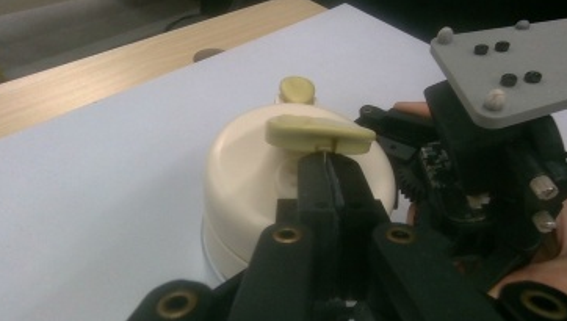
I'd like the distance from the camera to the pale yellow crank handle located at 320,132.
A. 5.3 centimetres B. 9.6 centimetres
B
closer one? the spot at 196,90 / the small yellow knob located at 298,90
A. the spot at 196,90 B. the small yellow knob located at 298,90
B
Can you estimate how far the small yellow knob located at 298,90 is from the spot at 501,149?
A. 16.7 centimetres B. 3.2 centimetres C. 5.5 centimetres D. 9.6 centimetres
D
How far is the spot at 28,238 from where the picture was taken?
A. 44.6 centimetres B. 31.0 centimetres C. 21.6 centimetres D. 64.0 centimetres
C
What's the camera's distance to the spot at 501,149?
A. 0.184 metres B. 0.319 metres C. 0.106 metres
C
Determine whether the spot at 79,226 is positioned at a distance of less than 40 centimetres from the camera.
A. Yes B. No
A
